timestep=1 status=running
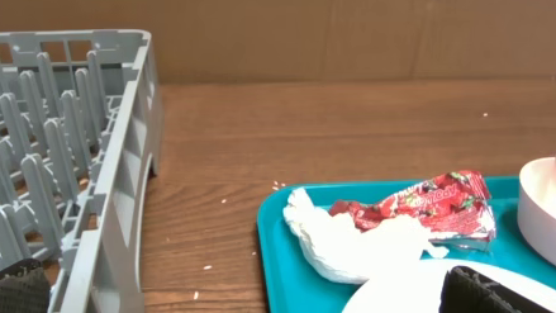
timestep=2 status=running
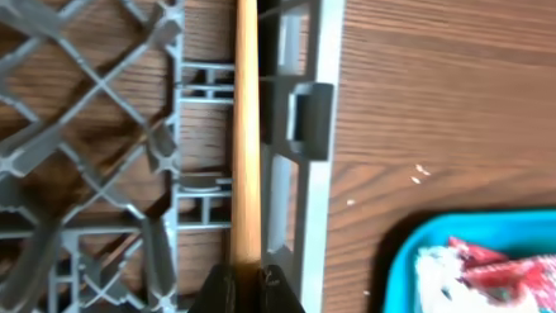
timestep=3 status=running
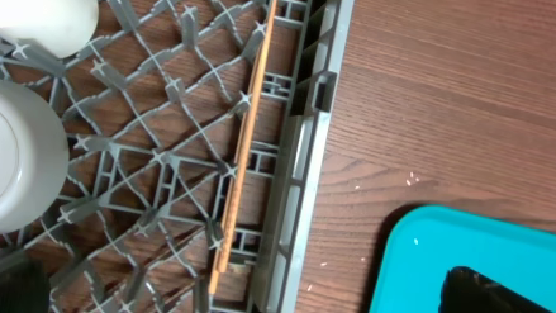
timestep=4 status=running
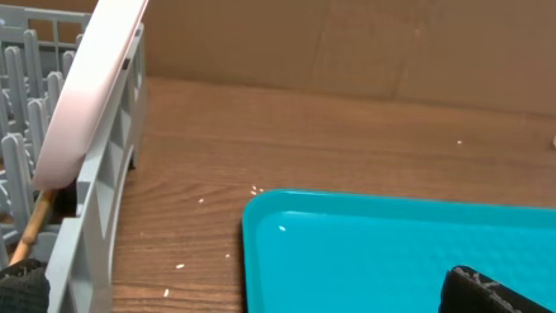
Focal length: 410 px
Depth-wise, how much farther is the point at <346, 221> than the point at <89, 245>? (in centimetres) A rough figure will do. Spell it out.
eighteen centimetres
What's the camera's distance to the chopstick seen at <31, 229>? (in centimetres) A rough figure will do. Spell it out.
twenty-six centimetres
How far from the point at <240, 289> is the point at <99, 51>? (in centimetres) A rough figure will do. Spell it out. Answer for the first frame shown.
thirty-four centimetres
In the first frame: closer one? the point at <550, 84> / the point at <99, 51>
the point at <99, 51>
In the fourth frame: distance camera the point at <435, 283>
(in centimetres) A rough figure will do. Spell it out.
thirty-four centimetres
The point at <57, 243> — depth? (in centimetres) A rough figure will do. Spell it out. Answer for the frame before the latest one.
thirty-four centimetres
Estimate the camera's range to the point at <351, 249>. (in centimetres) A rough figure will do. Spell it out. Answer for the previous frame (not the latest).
forty-one centimetres
